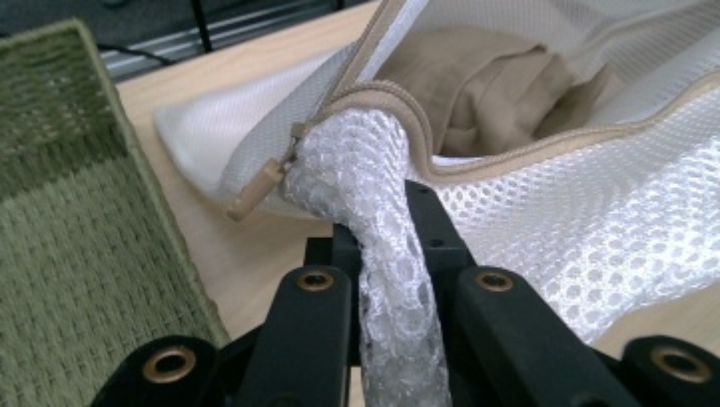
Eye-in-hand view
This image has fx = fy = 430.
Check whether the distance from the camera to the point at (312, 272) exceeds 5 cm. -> yes
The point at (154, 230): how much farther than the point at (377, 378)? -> 27.4 cm
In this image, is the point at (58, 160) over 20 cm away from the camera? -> yes
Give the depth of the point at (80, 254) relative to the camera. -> 33.6 cm
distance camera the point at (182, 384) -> 5.6 cm
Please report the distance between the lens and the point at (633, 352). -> 6.1 cm
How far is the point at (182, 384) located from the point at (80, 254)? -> 34.3 cm
